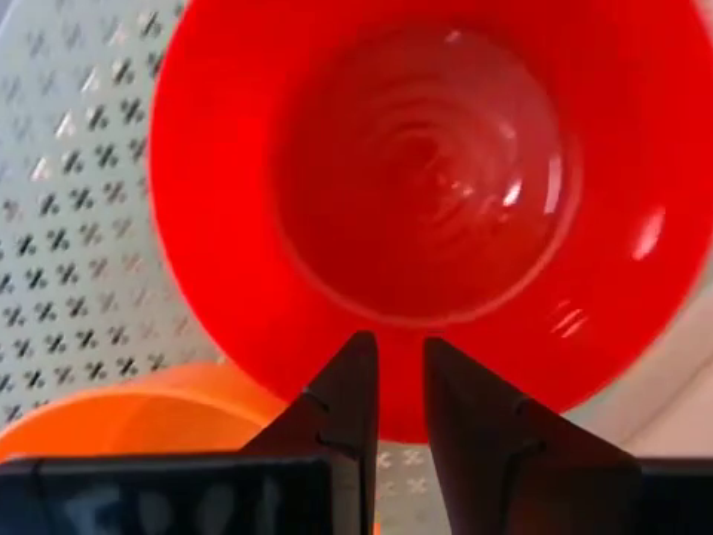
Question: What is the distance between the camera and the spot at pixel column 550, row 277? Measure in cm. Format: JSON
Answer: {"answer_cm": 15.2}

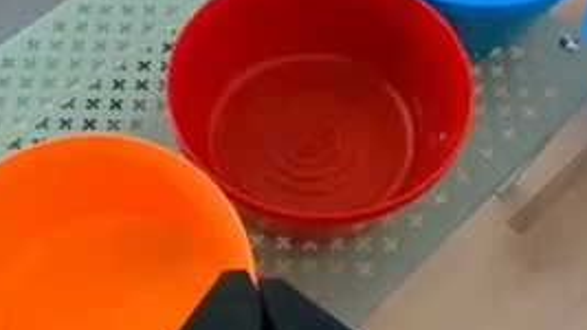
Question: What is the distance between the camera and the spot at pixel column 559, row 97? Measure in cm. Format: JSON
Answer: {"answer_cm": 33.8}

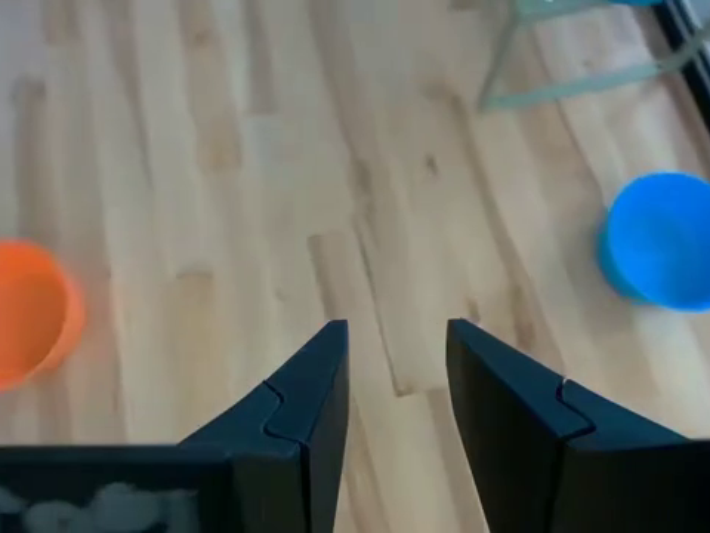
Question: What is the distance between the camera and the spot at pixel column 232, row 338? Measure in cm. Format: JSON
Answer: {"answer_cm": 41.5}

